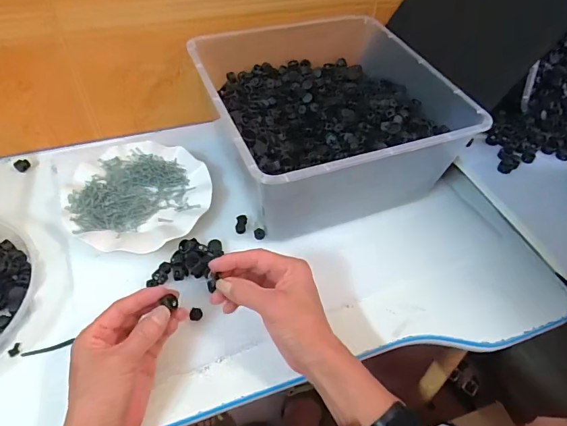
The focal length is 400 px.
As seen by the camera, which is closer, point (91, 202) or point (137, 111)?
point (91, 202)

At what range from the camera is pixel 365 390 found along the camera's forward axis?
0.345 m

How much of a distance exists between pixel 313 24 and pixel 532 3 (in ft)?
0.948

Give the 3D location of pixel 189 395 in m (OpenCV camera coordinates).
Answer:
(-0.093, 0.179, 0.396)

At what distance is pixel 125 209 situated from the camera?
513 mm

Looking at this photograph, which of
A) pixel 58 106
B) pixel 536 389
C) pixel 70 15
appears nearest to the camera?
pixel 70 15

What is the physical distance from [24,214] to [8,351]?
200mm

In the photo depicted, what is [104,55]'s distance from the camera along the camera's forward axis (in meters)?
0.549

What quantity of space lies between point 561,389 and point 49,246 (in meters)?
0.826

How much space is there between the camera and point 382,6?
650mm

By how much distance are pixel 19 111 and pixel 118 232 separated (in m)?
0.246

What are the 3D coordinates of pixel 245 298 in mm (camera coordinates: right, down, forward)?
(-35, 79, 373)

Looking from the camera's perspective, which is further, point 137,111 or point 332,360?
point 137,111

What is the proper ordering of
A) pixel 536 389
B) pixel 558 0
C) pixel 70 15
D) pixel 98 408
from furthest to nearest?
pixel 536 389 → pixel 70 15 → pixel 558 0 → pixel 98 408

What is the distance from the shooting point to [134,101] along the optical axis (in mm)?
602

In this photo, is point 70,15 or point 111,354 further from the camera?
point 70,15

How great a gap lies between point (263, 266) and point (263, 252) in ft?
0.045

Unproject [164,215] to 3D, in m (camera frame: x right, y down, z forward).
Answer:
(-0.155, 0.004, 0.519)

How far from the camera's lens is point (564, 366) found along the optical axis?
0.654 meters

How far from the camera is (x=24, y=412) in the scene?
377 millimetres

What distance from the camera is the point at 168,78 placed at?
0.600 meters

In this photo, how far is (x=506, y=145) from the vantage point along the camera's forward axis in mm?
566

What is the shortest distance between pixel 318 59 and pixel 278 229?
0.311 metres
